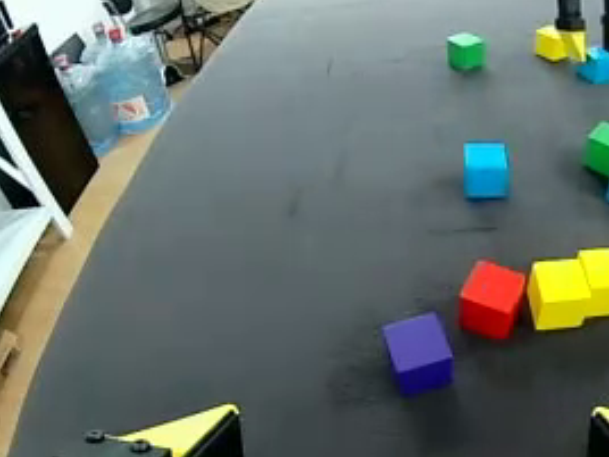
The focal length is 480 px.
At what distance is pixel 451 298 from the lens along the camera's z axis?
11.36 inches

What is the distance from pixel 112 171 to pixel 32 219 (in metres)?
0.45

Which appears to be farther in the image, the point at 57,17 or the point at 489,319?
the point at 57,17

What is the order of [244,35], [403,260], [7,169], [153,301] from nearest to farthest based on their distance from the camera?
[403,260], [153,301], [244,35], [7,169]

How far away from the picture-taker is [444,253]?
1.032 feet

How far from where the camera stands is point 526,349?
0.25m

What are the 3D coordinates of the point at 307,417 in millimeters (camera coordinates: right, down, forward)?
(-1, 105, 255)

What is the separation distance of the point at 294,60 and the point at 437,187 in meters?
0.30

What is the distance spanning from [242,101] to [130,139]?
5.818 feet

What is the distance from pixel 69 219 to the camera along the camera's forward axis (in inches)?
70.55

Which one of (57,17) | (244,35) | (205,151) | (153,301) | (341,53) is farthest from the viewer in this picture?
(57,17)

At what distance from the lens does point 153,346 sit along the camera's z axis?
1.032 ft

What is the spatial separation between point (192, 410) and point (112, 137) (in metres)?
2.08

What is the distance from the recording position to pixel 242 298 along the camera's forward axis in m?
0.33

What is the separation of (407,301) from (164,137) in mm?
342

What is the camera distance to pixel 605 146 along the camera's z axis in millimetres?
315

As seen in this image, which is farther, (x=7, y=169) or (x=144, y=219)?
(x=7, y=169)

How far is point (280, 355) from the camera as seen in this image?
0.29 metres

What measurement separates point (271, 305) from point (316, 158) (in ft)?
0.52

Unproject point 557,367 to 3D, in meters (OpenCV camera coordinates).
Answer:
(0.141, 0.080, 0.237)

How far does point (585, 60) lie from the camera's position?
1.376 feet

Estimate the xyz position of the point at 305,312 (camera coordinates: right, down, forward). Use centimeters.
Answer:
(0.0, 5.4, 30.7)

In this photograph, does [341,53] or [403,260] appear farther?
[341,53]
